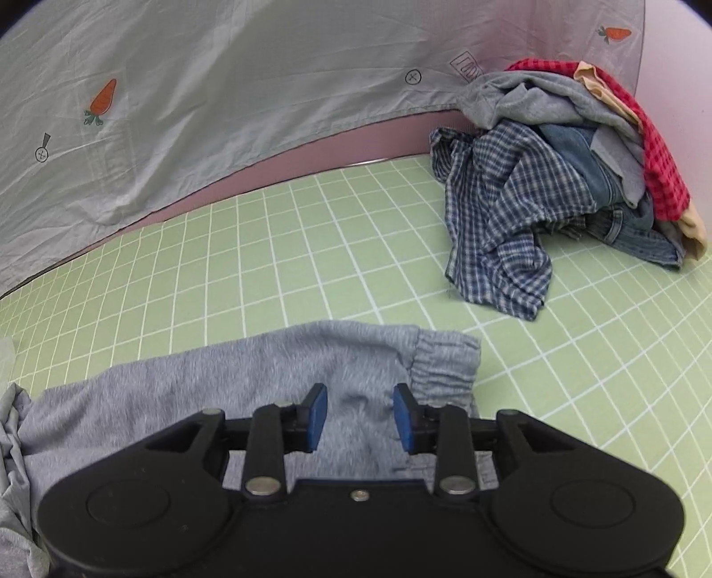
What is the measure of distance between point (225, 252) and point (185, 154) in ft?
0.592

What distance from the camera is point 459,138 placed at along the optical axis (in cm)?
43.3

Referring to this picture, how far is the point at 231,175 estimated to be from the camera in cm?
42.8

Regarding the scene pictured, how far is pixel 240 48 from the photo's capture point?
30.0cm

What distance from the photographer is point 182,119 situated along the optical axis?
0.347 m

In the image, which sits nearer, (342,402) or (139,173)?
(342,402)

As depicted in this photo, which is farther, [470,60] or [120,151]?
[470,60]

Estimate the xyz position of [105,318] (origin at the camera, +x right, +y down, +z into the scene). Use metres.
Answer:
(-0.302, 0.009, 0.305)

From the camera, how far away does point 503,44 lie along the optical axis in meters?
0.385

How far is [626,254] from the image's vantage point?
0.328 metres

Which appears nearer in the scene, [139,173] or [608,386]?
[608,386]

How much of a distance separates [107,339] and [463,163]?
478mm

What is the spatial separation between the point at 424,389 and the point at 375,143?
39.9 cm

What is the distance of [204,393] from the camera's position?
9.31 inches

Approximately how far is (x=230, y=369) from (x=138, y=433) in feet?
0.325

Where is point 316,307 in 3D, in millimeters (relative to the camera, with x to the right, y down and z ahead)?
(-42, -3, 300)

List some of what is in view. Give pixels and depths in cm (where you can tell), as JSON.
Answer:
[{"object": "pale carrot-print cloth", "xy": [223, 89], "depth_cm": 34.0}, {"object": "elastic cuff", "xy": [445, 360]}]

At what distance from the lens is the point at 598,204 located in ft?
0.943
